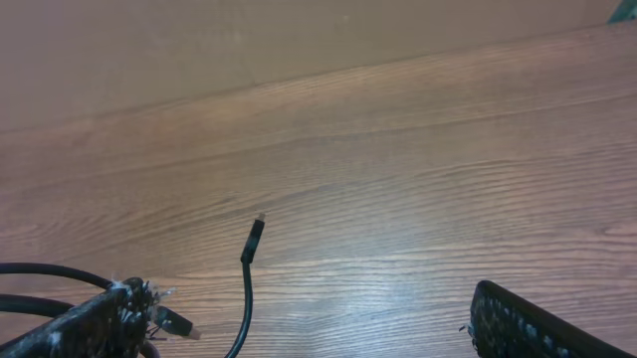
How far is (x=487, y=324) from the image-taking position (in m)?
0.086

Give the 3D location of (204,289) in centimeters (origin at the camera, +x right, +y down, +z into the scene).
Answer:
(-15.9, 16.1, 46.0)

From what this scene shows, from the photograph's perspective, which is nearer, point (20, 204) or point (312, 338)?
point (312, 338)

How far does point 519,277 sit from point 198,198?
1.576 feet

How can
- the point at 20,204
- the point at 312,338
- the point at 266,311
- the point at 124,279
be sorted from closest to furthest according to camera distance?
the point at 312,338, the point at 266,311, the point at 124,279, the point at 20,204

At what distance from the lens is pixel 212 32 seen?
557 mm

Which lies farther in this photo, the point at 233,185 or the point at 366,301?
the point at 233,185

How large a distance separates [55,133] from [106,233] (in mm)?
328

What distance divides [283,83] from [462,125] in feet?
1.131

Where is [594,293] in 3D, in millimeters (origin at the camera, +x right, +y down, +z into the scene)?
(326, 137, 374)

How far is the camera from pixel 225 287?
45.6cm

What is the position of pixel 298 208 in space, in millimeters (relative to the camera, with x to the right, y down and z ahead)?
(-27, 48, 500)

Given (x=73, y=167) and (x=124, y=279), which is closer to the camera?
(x=124, y=279)

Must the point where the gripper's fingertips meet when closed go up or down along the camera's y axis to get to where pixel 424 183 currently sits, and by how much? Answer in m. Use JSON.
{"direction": "up", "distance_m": 0.025}

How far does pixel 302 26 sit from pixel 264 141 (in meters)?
0.210

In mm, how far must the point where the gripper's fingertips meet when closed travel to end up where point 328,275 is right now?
359

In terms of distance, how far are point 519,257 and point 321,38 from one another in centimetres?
46.3

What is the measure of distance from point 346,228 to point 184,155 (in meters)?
0.335

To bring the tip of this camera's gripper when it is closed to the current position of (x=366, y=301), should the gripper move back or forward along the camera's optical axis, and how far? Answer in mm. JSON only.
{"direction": "forward", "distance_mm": 319}

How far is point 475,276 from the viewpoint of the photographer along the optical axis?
0.405 metres

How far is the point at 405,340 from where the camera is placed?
0.384 m

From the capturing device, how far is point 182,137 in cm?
62.2

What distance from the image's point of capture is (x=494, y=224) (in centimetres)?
43.4

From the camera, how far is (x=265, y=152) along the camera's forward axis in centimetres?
56.7

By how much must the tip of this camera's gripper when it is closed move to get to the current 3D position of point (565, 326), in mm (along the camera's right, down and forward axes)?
(52, -4, -29)

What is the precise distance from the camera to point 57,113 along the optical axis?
2.297 feet

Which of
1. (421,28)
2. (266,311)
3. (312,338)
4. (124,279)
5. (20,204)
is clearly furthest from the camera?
(20,204)
